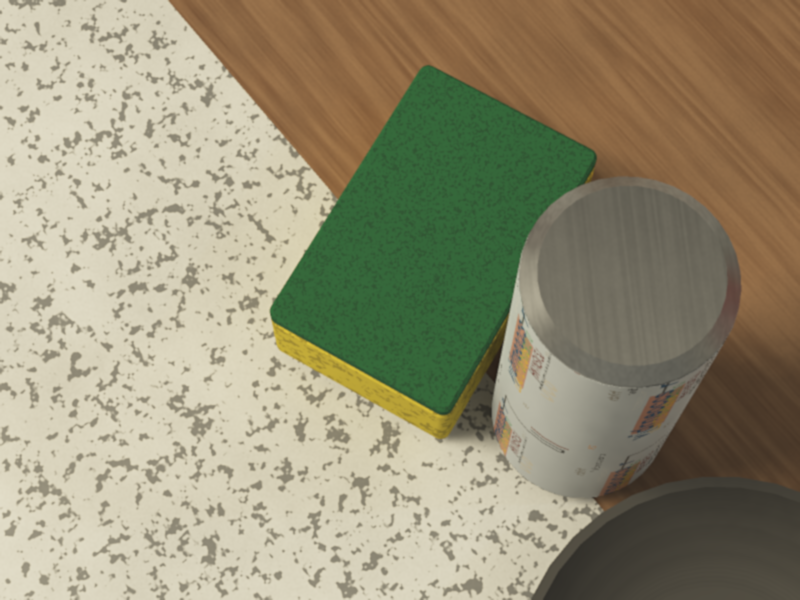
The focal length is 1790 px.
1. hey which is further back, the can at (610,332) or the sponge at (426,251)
The sponge.
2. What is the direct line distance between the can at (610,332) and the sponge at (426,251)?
12.0 cm.
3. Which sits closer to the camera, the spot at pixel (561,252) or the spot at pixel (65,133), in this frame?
The spot at pixel (561,252).
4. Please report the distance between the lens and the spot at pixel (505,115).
54.2 cm.
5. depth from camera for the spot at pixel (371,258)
52.8 cm.
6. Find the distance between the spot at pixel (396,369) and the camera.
51.7 cm.
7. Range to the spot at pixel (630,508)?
51.5 cm.
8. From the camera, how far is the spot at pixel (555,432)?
47.5 cm.
